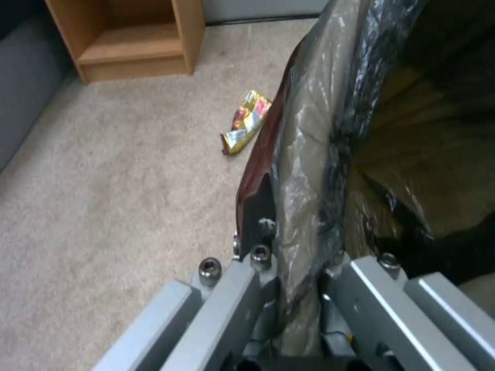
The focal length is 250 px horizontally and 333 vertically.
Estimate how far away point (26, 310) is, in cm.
45.5
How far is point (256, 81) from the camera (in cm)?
80.3
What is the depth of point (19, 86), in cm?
72.0
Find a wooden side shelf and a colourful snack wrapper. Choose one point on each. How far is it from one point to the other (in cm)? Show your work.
Wooden side shelf: at (129, 46), depth ≈ 86.7 cm
Colourful snack wrapper: at (246, 122), depth ≈ 66.0 cm
Difference in the image plane ≈ 47.2 cm
Depth difference = 86.7 - 66.0 = 20.7 cm
Straight-line distance = sqrt(difference in the image plane^2 + depth difference^2) = sqrt(47.2^2 + 20.7^2) = 51.5 cm
